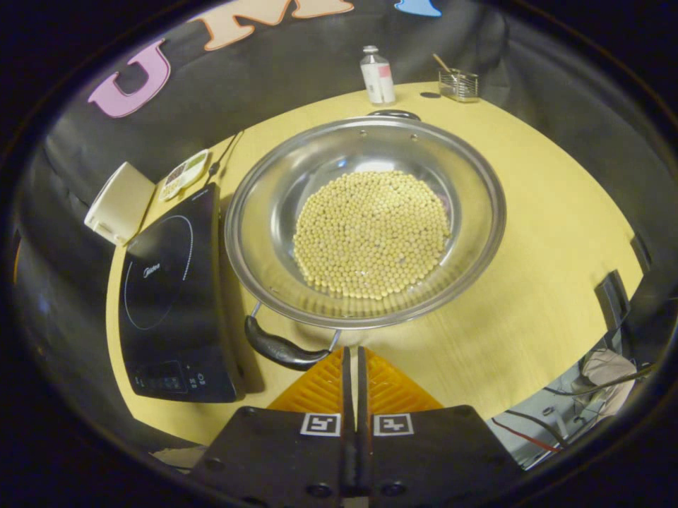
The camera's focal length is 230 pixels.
Q: Compute the depth of the point at <270, 326> in camera coordinates.
A: Close to 22.7 cm.
Q: Can you tell if the point at <289, 134> is closer to the camera than the point at <466, 351>? Reply YES or NO.
A: NO
Q: Is the point at <470, 312> more distant from the camera than 10 cm? Reply YES or NO.
A: YES
Q: Say the depth of the point at <458, 221>.
A: About 20.3 cm.
Q: The point at <541, 243> is how far from the camera?
A: Looks like 19.0 cm.
Q: Distance of the point at <358, 275> from the lens?
A: Its depth is about 21.6 cm.
